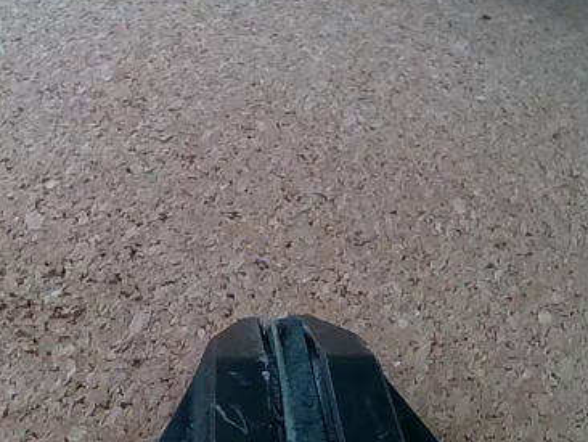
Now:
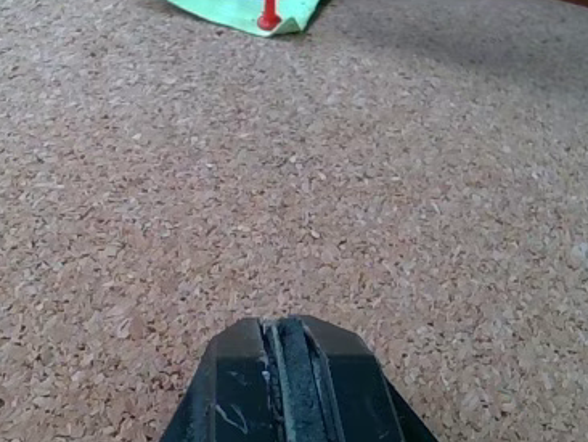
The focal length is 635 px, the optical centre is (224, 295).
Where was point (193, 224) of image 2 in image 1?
[164, 23]
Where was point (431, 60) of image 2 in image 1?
out of view
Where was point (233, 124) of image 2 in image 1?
out of view
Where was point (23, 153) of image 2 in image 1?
out of view
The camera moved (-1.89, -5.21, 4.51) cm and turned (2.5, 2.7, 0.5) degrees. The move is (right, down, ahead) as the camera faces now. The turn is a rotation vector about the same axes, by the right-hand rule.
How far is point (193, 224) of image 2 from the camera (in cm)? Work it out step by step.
In image 1: (164, 23)
Lens distortion: small
Without the rotation = (164, 23) rotated by (-2.5, -2.7, -0.5) degrees = (133, 54)
Disparity in y = 54 - 224 = -170 px
Pixels from centre = 54 - 295 = -241 px
Depth = (focal length * move down - pixels from centre * move ahead) / disparity = (635 * (-5.21) - (-241) * 4.51) / (-170) = (-3308.35 - (-1086.91)) / (-170) = -2221.44 / (-170) = 13.1 cm
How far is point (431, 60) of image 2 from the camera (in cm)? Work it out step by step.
In image 1: out of view, so can't triangulate
Depth ~ 18.1 cm
